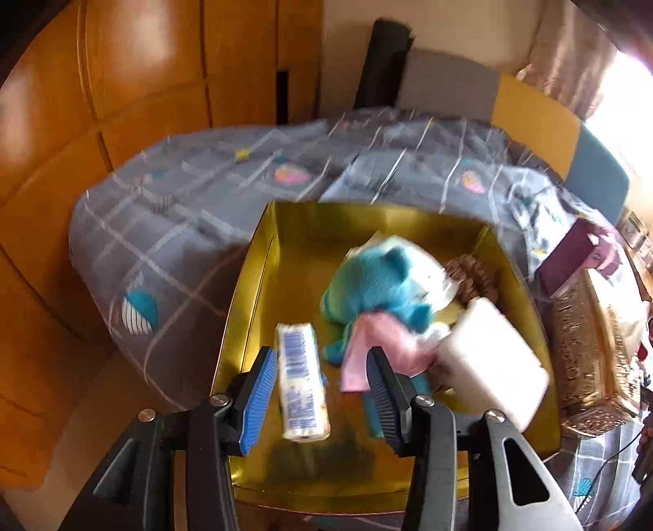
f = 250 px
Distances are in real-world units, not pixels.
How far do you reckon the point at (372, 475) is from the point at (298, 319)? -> 14.8 cm.
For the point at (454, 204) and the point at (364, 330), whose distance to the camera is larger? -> The point at (454, 204).
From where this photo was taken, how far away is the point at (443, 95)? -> 66.0 cm.
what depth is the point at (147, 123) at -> 46.6 cm.
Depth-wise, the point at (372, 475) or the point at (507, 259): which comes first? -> The point at (372, 475).
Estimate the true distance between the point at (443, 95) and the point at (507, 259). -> 85.0 cm.
